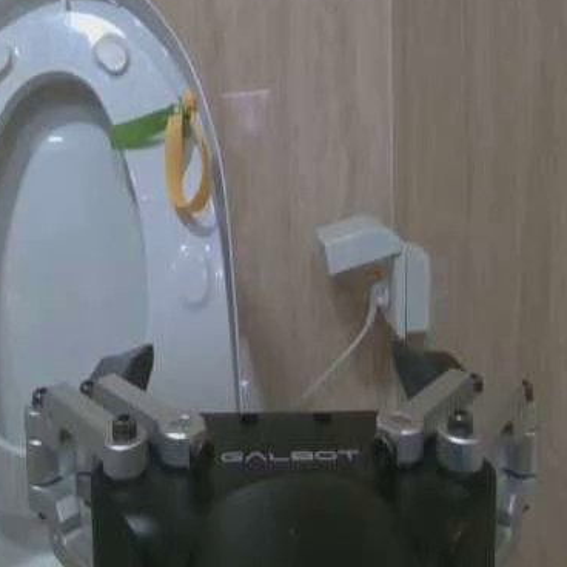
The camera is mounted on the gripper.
(1) will need to grip the yellow strip, how wide is it
[meters]
Solution: Approx. 0.044 m
(2) The yellow strip at (184, 114) and the toilet bowl at (26, 248): distance (meters)?
Solution: Approx. 0.221 m
